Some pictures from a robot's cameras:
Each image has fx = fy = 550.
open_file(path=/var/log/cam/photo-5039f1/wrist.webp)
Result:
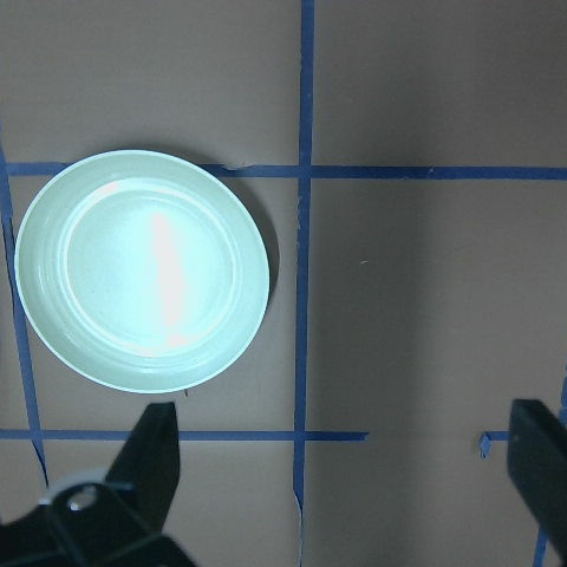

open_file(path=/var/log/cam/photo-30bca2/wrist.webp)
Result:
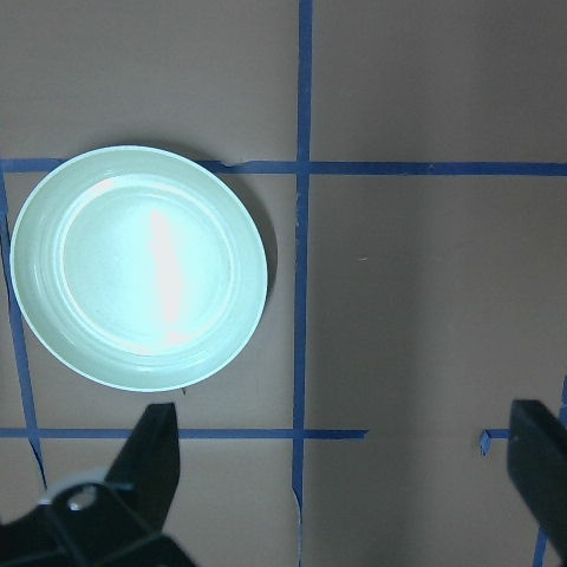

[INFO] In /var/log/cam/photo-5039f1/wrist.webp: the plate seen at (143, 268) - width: 19.8 centimeters
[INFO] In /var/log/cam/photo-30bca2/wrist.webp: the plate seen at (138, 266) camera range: 44.7 centimeters
